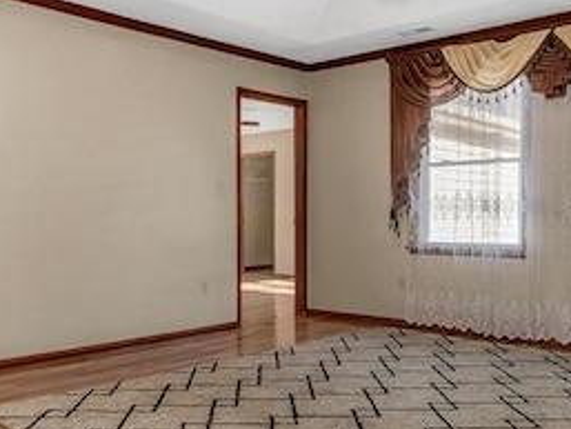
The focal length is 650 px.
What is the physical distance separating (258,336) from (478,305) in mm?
1871

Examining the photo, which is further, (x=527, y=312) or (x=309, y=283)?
(x=309, y=283)

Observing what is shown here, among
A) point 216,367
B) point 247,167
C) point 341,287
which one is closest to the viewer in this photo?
point 216,367

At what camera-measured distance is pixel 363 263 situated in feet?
20.5

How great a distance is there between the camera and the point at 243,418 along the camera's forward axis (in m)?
3.20

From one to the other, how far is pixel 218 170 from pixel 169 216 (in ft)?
2.27

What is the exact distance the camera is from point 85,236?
4909 millimetres

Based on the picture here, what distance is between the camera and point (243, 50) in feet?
19.8

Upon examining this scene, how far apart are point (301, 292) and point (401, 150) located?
187cm

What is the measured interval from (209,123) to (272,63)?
1025 millimetres

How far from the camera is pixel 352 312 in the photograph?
6.35m

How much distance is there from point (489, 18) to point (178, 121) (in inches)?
104

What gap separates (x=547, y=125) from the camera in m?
5.03

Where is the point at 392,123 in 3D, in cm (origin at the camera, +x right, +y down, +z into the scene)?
(98, -83, 597)

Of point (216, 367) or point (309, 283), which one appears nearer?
point (216, 367)

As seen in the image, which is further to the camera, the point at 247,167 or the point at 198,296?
the point at 247,167

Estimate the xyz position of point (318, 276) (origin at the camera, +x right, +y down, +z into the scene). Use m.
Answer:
(0.35, 0.65, 6.62)

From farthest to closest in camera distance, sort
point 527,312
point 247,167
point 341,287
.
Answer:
point 247,167
point 341,287
point 527,312

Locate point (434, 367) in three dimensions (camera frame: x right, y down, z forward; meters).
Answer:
(1.00, 1.04, 4.29)

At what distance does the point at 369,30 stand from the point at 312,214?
2.05 meters

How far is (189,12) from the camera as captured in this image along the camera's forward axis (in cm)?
495

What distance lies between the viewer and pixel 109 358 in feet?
15.3

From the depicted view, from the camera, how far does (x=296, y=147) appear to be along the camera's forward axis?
22.2ft
